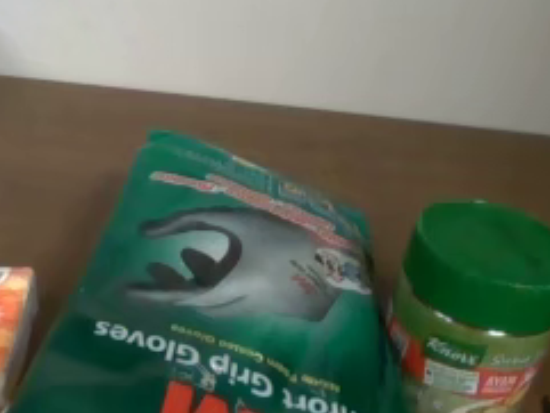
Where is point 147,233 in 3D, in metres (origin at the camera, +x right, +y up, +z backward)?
(-0.056, -0.012, -0.318)

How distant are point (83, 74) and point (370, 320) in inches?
14.84

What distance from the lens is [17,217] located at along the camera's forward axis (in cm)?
42.6

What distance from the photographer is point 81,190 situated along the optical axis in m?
0.464

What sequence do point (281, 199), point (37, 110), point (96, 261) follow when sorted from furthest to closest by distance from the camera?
point (37, 110) > point (281, 199) > point (96, 261)

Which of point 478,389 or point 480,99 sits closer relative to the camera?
point 478,389

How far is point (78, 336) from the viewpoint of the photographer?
0.248 meters

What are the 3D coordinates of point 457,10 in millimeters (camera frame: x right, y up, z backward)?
(139, 154, -601)

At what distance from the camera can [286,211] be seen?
1.229 feet

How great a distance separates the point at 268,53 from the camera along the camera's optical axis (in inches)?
23.95

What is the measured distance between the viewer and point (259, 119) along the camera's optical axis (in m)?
0.602

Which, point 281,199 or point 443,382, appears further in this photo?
point 281,199

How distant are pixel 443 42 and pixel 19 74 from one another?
0.350 metres

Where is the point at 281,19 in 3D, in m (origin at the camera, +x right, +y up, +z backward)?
(0.004, 0.150, -0.594)

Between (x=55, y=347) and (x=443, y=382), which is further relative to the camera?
(x=443, y=382)

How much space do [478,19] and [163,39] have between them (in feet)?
0.815

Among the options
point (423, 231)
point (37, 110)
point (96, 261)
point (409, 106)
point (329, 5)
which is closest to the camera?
point (96, 261)

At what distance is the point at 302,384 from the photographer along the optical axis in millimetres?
269

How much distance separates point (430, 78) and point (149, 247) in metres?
0.388

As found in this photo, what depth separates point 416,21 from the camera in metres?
0.603

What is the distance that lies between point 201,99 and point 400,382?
360 mm

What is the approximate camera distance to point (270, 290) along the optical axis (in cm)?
31.1

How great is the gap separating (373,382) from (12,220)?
0.239 meters
